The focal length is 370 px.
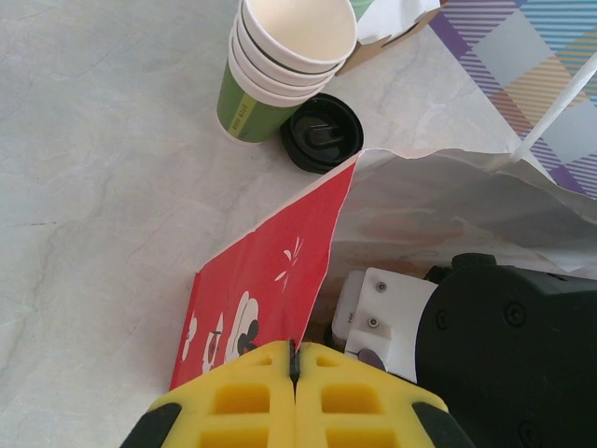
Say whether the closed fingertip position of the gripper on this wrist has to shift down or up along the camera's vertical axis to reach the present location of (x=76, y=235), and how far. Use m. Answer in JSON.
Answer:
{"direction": "up", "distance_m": 0.026}

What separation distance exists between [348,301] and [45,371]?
0.243 metres

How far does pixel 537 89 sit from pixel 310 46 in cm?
53.3

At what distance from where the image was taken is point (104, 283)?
0.303 m

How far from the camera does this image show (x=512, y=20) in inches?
22.16

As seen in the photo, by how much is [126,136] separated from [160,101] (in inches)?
2.07

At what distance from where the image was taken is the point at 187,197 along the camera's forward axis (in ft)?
1.146

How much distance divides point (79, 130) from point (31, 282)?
138 mm

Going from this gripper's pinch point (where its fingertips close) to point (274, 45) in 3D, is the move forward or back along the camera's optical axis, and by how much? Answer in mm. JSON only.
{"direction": "forward", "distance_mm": 149}

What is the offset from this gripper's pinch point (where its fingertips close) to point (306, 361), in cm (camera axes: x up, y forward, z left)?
(0.6, -1.3, -0.2)

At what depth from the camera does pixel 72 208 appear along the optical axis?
30.8 cm

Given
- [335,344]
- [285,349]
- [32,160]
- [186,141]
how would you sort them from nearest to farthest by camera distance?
[285,349]
[335,344]
[32,160]
[186,141]

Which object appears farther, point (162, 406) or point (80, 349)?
point (80, 349)

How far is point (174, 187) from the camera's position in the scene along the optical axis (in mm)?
347

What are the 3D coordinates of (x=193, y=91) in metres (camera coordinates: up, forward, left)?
(0.139, 0.381, 0.104)

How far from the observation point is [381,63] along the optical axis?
1.657 feet

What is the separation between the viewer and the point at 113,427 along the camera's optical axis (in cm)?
27.9

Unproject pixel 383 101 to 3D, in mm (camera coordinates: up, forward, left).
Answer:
(165, 487, -121)

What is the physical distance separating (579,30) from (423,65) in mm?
222

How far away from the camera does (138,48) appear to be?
0.370 m

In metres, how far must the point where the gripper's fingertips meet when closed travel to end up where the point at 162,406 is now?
0.038

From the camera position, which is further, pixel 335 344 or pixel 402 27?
pixel 402 27

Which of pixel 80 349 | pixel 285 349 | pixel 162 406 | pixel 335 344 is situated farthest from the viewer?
pixel 80 349

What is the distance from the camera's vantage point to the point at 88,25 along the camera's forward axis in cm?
35.5

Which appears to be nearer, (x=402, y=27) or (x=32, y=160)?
(x=32, y=160)

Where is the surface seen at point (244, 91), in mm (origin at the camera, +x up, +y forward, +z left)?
(108, 296, 39)

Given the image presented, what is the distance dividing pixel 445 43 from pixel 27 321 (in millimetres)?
721
